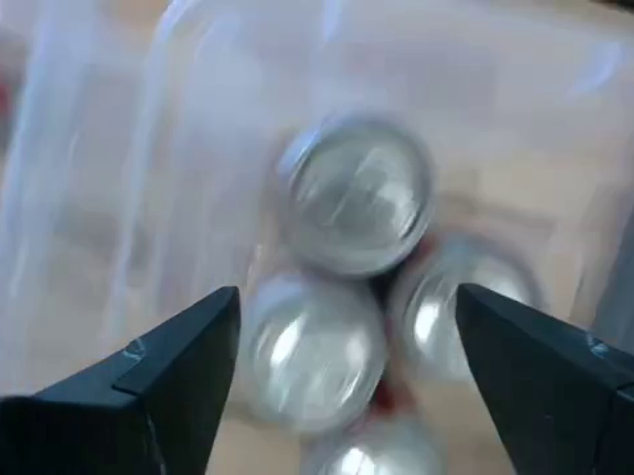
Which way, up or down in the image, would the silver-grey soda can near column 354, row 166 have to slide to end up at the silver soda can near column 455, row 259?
Down
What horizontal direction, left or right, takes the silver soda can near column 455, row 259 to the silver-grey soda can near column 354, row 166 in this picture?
Left
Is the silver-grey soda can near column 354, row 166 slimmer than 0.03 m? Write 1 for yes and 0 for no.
0
